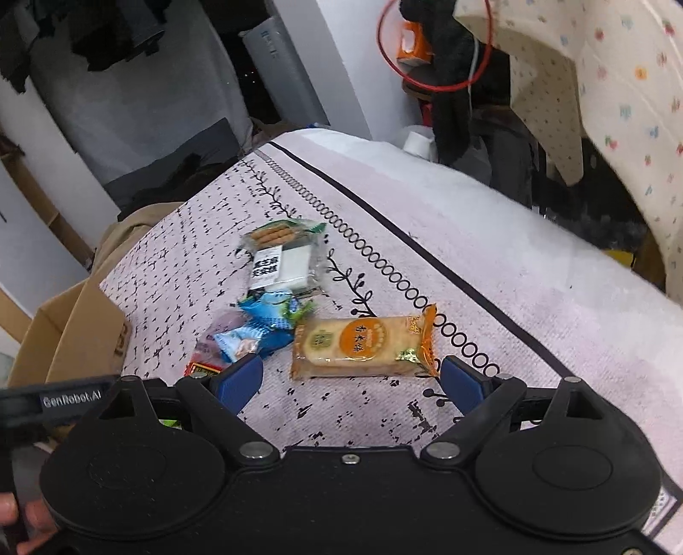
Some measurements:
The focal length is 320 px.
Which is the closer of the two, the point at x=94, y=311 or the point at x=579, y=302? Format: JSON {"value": "point at x=579, y=302"}
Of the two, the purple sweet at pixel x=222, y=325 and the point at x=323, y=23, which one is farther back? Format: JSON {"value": "point at x=323, y=23"}
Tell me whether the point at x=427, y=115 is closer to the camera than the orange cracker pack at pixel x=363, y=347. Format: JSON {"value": false}
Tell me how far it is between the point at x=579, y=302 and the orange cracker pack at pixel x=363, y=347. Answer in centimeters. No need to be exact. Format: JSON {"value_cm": 15}
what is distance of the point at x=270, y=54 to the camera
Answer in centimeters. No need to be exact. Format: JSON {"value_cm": 110}
